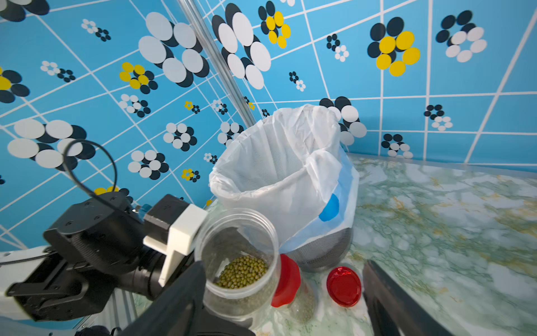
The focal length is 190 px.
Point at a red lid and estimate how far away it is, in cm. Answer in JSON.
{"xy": [344, 285], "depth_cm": 37.0}
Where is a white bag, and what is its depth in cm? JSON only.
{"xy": [277, 170], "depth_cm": 47.4}
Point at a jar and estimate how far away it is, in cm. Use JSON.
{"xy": [295, 300], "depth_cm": 30.1}
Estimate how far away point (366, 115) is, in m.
0.557
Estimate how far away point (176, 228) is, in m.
0.168
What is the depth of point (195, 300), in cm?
8.7
